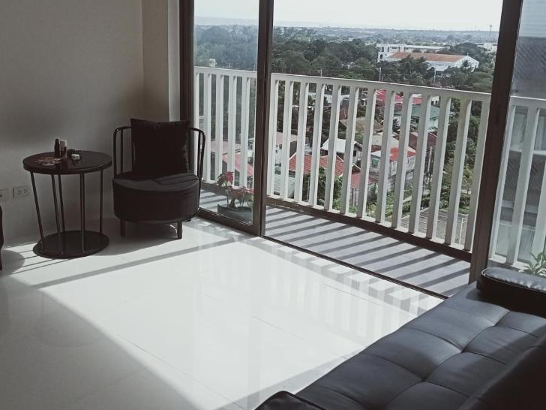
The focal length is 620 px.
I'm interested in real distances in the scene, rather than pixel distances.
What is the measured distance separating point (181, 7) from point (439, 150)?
228cm

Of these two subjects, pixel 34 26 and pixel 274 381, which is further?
pixel 34 26

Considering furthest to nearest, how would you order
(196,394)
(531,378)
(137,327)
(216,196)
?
(216,196)
(137,327)
(196,394)
(531,378)

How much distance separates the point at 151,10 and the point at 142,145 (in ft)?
3.72

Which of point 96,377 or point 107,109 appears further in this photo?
point 107,109

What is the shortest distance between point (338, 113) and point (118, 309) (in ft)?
8.54

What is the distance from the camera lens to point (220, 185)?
5.05 meters

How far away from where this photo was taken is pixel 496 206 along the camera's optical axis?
3.39 meters

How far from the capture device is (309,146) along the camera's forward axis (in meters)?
5.43

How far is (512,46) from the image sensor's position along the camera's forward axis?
3.13 metres

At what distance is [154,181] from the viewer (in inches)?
177

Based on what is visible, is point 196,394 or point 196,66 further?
point 196,66

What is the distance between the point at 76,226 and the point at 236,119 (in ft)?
5.04

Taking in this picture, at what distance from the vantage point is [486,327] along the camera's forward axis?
8.43ft

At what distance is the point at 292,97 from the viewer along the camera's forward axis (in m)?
5.39

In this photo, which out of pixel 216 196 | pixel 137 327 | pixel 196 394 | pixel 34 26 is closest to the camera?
pixel 196 394

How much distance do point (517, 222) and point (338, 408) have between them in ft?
6.08

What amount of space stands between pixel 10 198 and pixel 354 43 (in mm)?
2859

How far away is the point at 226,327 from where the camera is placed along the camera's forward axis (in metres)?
3.31

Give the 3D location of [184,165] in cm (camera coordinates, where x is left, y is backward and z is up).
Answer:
(68, -470, 30)

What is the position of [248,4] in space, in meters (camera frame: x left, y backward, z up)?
(0.18, -4.39, 1.44)

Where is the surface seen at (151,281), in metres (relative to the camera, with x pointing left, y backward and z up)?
(0.76, -3.83, -0.48)

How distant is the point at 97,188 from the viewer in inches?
196
